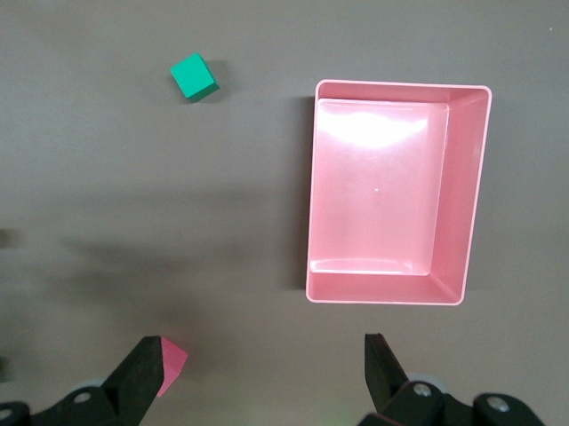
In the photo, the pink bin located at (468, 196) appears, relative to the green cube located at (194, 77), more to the right.
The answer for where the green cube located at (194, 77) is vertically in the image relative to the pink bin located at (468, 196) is up.
